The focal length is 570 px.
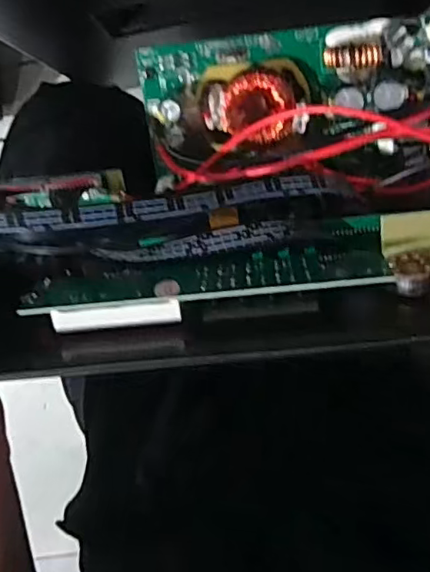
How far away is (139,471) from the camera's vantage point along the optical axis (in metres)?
0.421

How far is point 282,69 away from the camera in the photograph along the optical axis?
0.906 feet

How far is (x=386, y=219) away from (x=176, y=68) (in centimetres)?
13.0

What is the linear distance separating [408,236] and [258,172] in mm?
72

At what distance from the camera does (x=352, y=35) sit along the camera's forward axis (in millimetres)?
265

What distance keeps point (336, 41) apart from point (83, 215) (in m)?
0.152

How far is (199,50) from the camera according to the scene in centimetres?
27.4

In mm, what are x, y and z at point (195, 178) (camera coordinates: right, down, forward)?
(-10, -54, 275)

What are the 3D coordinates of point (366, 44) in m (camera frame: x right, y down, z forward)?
(0.075, -0.119, 0.265)

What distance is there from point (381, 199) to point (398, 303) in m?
0.056

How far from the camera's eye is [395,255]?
0.241 metres

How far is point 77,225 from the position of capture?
22.4 cm

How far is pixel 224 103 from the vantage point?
268 mm

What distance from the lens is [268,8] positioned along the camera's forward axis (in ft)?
1.731

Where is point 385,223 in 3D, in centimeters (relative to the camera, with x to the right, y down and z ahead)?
(7.4, -2.8, 24.0)

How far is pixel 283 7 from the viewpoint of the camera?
52.5 centimetres

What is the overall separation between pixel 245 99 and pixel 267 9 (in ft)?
1.055
